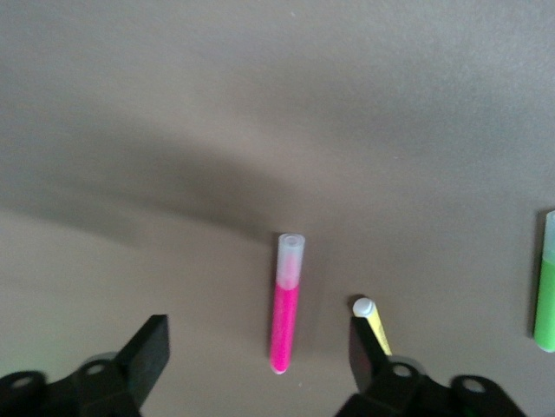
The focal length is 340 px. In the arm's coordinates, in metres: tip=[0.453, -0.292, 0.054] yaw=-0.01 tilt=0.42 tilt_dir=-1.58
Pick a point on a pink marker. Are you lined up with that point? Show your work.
Pink marker: pixel (291, 243)
Spot straight below the gripper: (263, 257)
Offset right in the image ≈ 0.018 m
Offset up in the image ≈ 0.014 m
Image right, in the arm's axes = (cos(yaw), sin(yaw)) = (cos(-0.01), sin(-0.01)) = (1.000, -0.010)
Image up, in the arm's axes = (-sin(yaw), cos(yaw)) = (0.010, 1.000)
Move = offset right * image right + offset up * image up = 0.018 * (1.000, -0.010) + 0.014 * (0.010, 1.000) = (0.018, 0.014) m
Goal = tip + move = (0.453, -0.292) + (0.018, 0.014) = (0.471, -0.278) m
Length of the move = sqrt(0.018^2 + 0.014^2) = 0.023 m
Lined up (within 0.02 m)? 0.023 >= 0.02, so no
